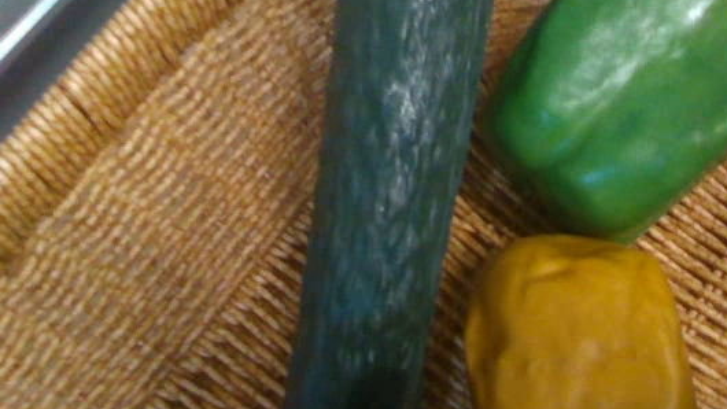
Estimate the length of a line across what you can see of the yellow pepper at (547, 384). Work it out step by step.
Physical span ≈ 5.1 cm
Edges: (472, 397), (687, 362)
Apparent span = √((687 - 472)² + (397 - 362)²) = 218 px
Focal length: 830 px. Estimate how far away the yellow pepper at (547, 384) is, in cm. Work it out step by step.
Distance from the camera = focal length · physical span / apparent span = 830 · 5.1 / 218 = 19.4 cm
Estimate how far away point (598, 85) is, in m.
0.208
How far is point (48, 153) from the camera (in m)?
0.208
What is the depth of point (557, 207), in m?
0.219
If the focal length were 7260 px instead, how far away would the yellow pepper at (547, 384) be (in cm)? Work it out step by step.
Distance from the camera = focal length · physical span / apparent span = 7260 · 5.1 / 218 = 169.8 cm
